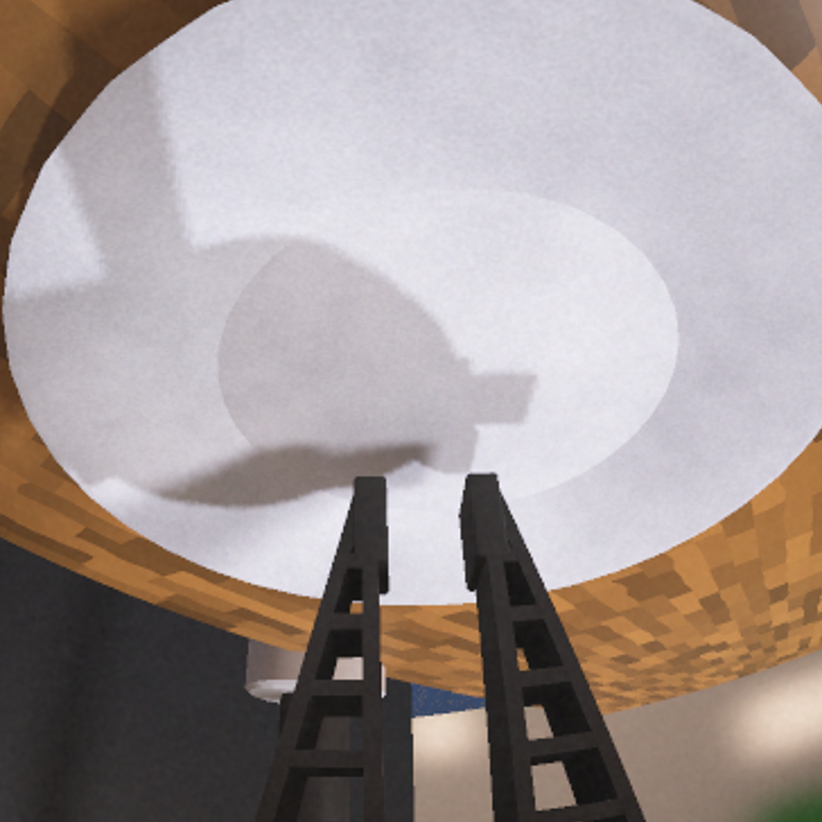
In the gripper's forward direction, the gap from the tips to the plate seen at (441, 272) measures 1 cm.
